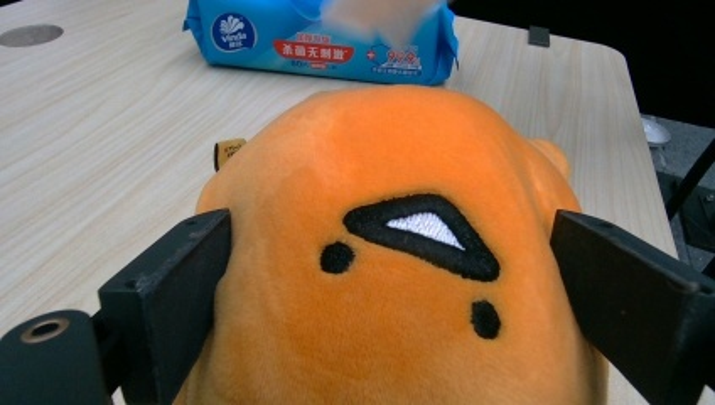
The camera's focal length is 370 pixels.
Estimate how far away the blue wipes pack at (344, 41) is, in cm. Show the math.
Actual size ≈ 20.3 cm
Endpoints: (196, 38), (457, 44)
Size in pixels = √((457 − 196)² + (44 − 38)²) = 261 px
Depth = focal length × actual size ÷ size in pixels = 370 × 20.3 ÷ 261 = 28.8 cm
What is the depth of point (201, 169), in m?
0.218
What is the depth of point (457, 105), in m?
0.090
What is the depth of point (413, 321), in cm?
7.1
